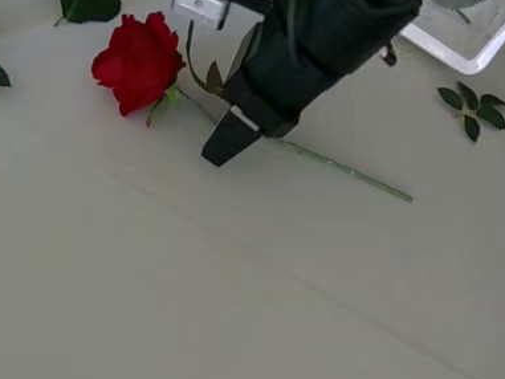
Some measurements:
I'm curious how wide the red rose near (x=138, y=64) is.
7.6 centimetres.
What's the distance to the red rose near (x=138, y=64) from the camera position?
43.2 centimetres.
